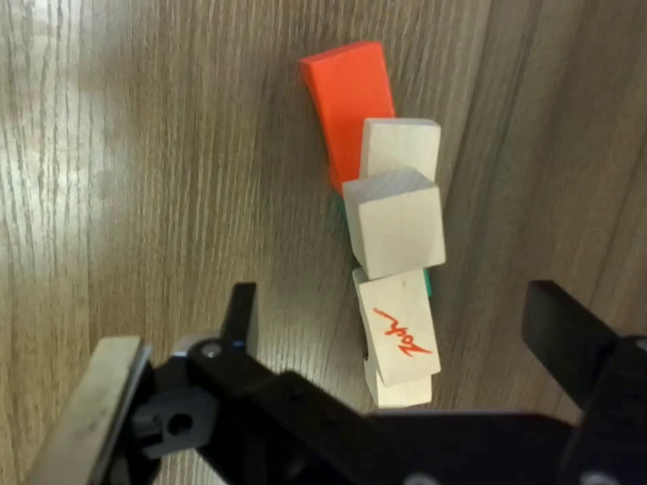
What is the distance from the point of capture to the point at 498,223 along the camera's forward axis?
0.28 metres

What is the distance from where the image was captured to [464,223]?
27.5cm

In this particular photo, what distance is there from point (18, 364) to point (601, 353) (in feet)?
0.87

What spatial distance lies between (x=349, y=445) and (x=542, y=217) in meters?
0.24

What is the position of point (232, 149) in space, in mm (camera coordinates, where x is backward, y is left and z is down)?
(-235, 43, -44)

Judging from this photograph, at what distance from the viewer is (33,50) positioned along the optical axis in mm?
204

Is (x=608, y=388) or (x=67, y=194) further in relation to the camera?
(x=67, y=194)

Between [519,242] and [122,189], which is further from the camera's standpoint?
[519,242]

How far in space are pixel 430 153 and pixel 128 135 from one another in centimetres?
13.5

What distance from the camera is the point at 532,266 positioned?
29.4cm

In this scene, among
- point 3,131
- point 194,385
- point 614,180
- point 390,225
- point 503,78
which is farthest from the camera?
point 614,180

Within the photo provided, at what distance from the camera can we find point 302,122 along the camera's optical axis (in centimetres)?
23.7

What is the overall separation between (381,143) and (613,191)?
16.3 centimetres

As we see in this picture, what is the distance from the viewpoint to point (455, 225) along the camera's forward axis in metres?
0.27

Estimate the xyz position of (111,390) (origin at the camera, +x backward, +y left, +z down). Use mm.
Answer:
(-95, 41, 29)

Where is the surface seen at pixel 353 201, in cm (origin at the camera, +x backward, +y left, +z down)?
(-18.4, -1.1, -1.5)

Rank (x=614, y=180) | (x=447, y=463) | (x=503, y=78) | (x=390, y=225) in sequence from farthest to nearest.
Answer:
1. (x=614, y=180)
2. (x=503, y=78)
3. (x=390, y=225)
4. (x=447, y=463)

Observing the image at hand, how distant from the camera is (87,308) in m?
0.25

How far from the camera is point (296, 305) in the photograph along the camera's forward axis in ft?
0.90

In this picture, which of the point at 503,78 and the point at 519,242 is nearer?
the point at 503,78

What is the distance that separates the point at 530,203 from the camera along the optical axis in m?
0.28

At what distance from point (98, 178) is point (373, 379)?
171 mm

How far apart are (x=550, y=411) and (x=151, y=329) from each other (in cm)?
26.8
